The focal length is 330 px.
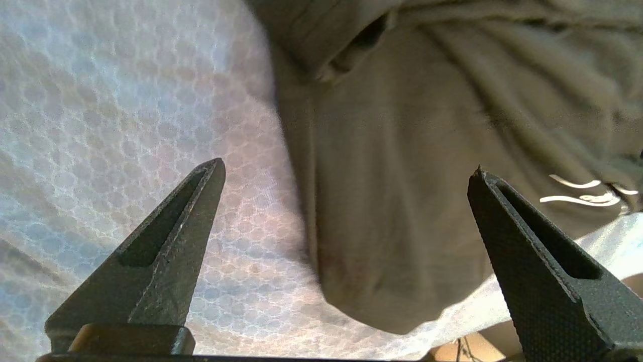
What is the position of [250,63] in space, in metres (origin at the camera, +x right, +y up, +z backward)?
(-0.027, 0.047, -0.127)

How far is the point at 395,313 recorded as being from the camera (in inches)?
8.10

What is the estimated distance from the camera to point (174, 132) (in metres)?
0.128

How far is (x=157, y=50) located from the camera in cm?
11.6

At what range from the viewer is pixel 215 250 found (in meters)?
0.151

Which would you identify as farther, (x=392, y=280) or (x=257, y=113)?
(x=392, y=280)

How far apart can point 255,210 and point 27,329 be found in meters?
0.114

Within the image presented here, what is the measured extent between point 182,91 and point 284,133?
4.3cm

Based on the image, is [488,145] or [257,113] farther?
[488,145]

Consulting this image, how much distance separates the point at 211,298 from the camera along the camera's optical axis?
15.6 centimetres

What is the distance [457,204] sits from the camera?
19.5cm

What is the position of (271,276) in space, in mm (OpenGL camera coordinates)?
(-25, -47, -165)

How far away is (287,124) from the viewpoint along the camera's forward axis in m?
0.141

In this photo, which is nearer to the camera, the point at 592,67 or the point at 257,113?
the point at 257,113

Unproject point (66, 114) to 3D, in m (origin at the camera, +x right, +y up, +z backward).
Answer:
(-0.092, 0.025, -0.117)

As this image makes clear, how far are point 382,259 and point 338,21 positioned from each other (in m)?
0.129

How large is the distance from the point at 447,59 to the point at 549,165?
116 mm

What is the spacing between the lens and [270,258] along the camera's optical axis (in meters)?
0.162

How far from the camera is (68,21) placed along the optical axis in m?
0.107

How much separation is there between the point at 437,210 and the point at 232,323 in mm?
128

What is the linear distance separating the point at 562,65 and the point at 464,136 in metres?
0.071
